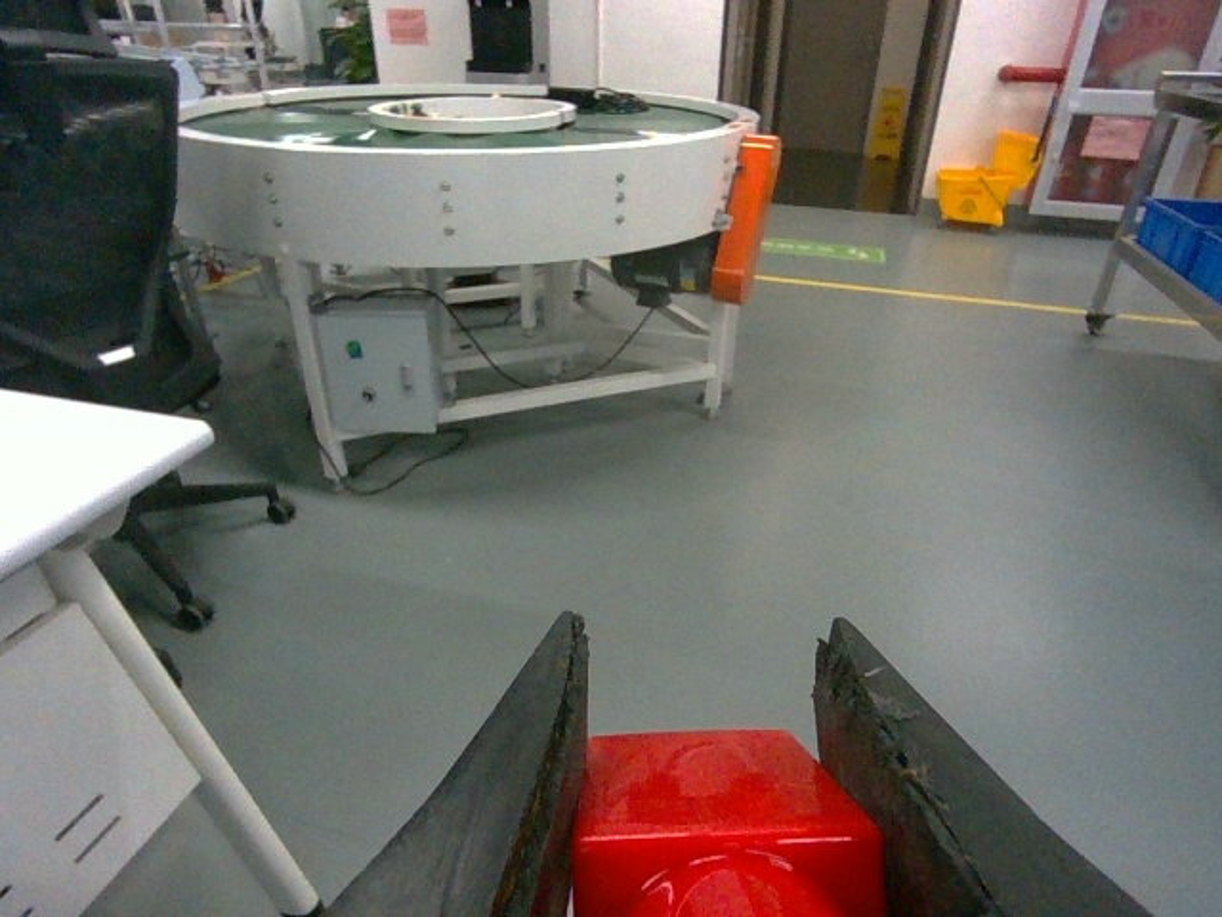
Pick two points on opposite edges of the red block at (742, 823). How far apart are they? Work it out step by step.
Real size: about 3.1 cm
Edges: (577, 823), (873, 823)
Apparent size = 873 - 577 = 296 px
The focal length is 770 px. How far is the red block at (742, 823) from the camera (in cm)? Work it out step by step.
Distance = focal length * real size / apparent size = 770 * 3.1 / 296 = 8.1 cm
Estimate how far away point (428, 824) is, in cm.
6.6
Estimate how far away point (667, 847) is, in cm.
7.6
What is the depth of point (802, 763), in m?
0.09
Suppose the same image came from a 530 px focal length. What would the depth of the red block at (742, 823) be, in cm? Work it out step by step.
Distance = focal length * real size / apparent size = 530 * 3.1 / 296 = 5.6 cm
